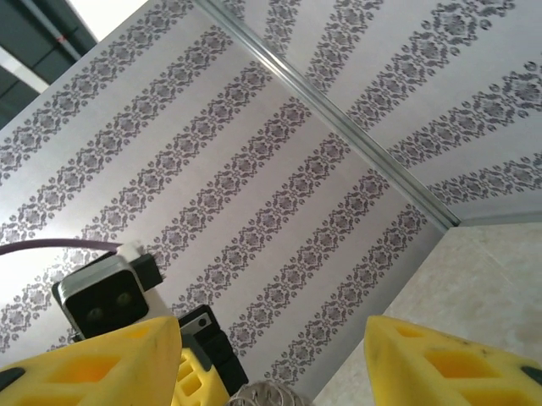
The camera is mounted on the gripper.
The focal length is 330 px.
Operator: Give the depth of the spot at (49, 18) relative to the camera. Use centimeters. Round it. Reply in plain English.
Robot: I'd estimate 254 cm.
Operator: Of the spot at (497, 370) and the spot at (241, 335), which one is farther from the camera? Reply in plain English.
Robot: The more distant is the spot at (241, 335).
Operator: Give the depth of the spot at (364, 364) relative to the camera. Use centimeters. Round it. Reply in plain English.
Robot: Roughly 67 cm from the viewpoint.
Operator: From the camera, how far is the spot at (99, 175)? Use centimeters. Round it. Reply in plain English.
Robot: Approximately 78 cm.
Operator: What's the camera's distance to the spot at (235, 221)? Use centimeters. Round it. Reply in plain English.
Robot: It's roughly 80 cm from the lens.
